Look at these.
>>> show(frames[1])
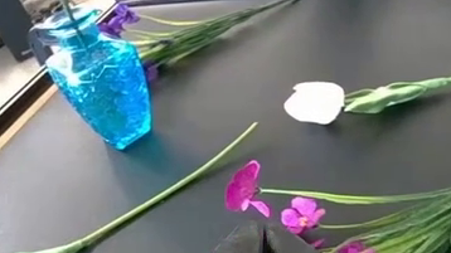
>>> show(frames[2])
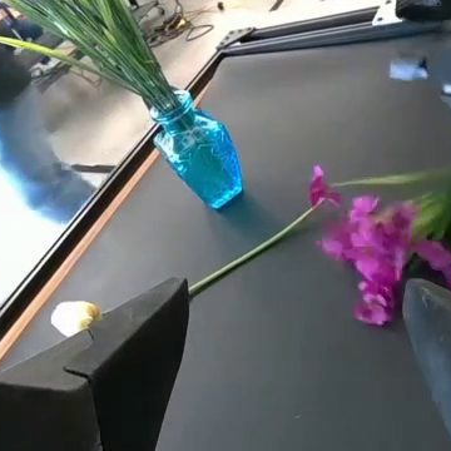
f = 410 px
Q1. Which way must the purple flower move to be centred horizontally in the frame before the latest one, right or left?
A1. left

